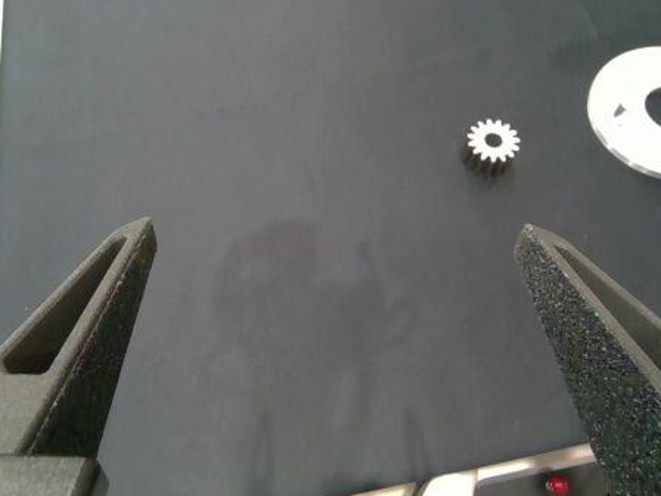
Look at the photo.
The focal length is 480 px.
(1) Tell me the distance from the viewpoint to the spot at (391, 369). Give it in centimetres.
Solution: 36.8 cm.
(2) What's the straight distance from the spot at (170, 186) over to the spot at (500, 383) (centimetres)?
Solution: 32.1 cm.
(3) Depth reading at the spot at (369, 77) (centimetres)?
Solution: 47.3 cm.
